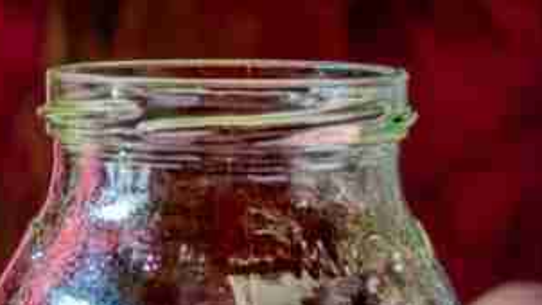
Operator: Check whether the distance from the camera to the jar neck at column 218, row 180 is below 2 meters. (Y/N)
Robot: Y
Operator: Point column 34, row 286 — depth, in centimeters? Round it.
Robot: 80 centimeters
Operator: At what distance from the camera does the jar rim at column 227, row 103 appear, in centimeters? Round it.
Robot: 77 centimeters
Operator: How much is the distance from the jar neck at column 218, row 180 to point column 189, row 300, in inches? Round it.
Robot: 1 inch
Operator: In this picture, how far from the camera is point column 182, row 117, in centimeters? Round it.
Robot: 77 centimeters
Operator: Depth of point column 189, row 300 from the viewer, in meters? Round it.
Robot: 0.78 meters
